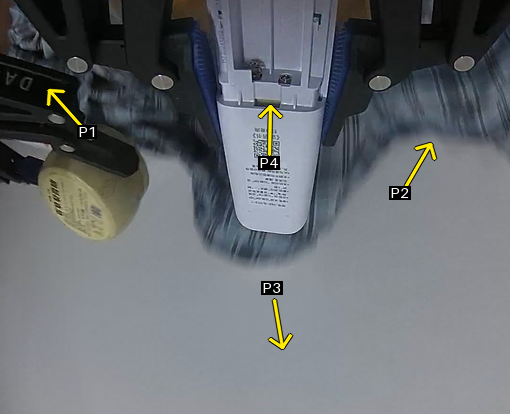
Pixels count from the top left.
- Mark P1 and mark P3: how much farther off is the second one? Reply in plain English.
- 0.300m more distance.
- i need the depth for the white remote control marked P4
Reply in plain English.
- Around 0.094m.
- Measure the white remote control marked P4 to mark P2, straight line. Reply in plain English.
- Close to 0.418m.
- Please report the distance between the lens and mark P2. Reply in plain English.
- I'd say 0.401m.
